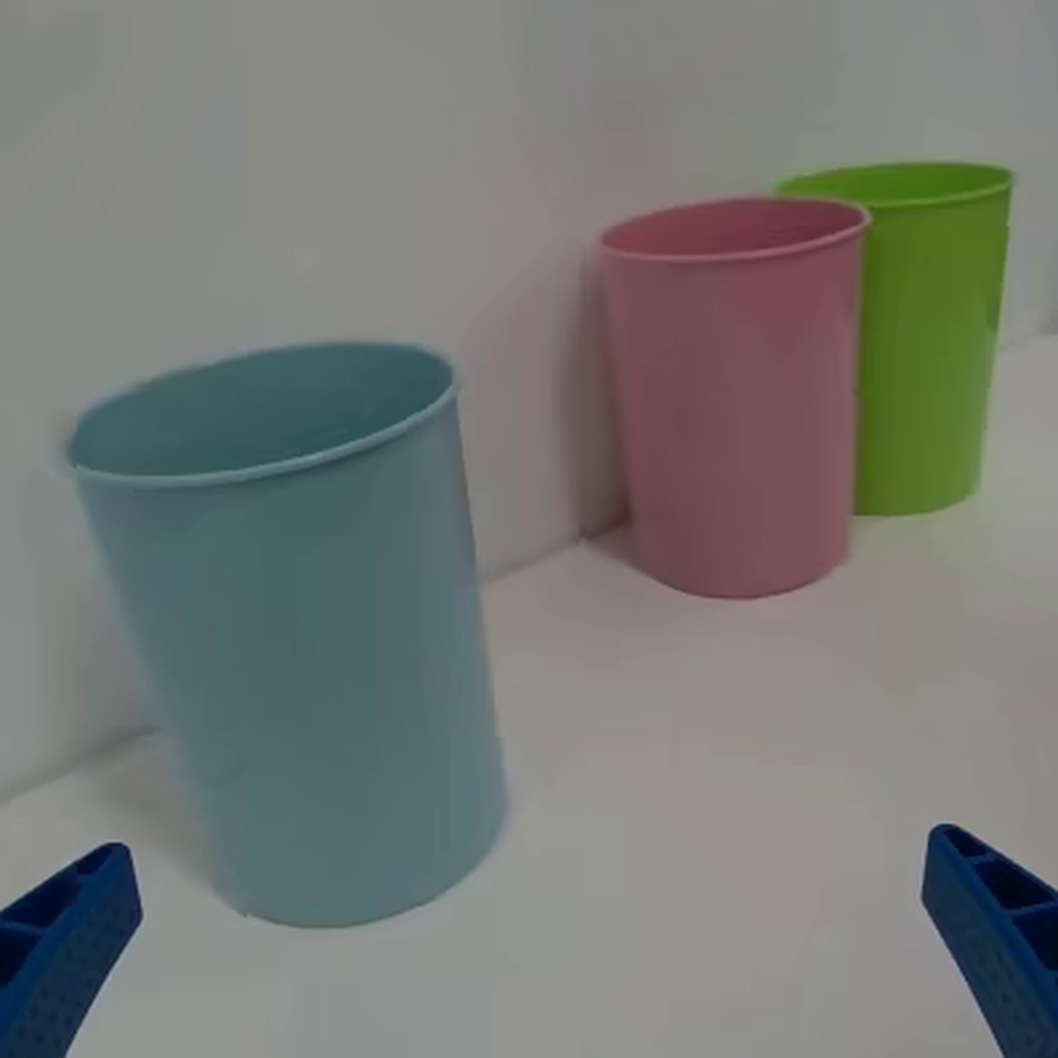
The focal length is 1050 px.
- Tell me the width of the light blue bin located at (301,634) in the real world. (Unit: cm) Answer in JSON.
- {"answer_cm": 14.2}
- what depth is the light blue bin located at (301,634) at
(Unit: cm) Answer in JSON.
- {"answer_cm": 39.5}
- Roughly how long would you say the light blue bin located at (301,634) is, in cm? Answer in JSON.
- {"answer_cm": 26.7}
